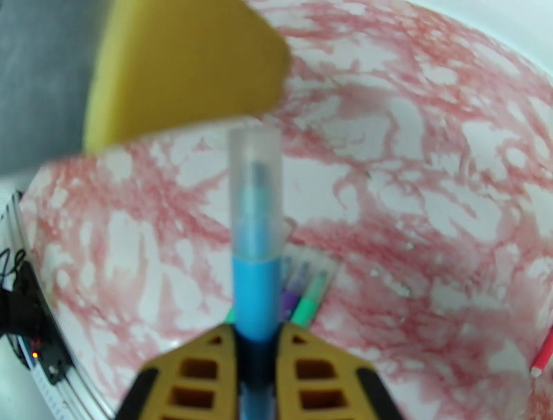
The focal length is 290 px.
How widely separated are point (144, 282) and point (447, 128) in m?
0.343

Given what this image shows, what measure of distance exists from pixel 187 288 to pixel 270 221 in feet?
0.654

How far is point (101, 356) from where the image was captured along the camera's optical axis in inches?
9.37

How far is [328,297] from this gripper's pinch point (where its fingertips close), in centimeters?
13.5

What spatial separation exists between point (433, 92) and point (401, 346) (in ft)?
0.848

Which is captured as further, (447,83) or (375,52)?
(375,52)

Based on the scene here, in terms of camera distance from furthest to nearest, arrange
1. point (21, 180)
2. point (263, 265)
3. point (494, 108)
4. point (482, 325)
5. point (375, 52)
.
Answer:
point (21, 180) → point (375, 52) → point (494, 108) → point (482, 325) → point (263, 265)

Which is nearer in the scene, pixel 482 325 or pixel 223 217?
pixel 482 325

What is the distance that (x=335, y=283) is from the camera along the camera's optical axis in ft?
0.706

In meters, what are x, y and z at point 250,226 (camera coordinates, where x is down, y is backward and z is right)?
(0.007, -0.075, -0.003)

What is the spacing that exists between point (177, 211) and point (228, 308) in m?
0.112

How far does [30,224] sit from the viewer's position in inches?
14.45

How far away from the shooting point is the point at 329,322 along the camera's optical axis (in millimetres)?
204

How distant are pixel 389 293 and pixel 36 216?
0.506 meters

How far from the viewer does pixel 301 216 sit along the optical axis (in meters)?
0.246

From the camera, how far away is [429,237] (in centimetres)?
20.6

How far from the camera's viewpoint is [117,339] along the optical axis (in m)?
0.242

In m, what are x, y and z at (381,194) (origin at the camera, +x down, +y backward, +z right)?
(-0.004, -0.234, 0.104)

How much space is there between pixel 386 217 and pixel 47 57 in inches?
9.49

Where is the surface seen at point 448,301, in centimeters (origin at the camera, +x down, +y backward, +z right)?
(8.2, -18.0, 15.1)

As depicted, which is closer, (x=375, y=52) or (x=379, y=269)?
(x=379, y=269)

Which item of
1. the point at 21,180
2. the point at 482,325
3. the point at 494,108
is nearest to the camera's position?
the point at 482,325

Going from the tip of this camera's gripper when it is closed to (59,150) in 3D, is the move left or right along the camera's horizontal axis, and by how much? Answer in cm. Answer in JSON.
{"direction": "left", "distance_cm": 3.3}

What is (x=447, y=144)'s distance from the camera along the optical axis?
233 mm

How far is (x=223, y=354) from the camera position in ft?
0.227

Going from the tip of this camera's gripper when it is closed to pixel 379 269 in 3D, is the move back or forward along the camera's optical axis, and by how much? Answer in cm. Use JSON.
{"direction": "forward", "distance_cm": 12.0}

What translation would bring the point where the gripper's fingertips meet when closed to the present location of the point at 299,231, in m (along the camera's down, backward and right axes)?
(-0.022, -0.151, 0.030)
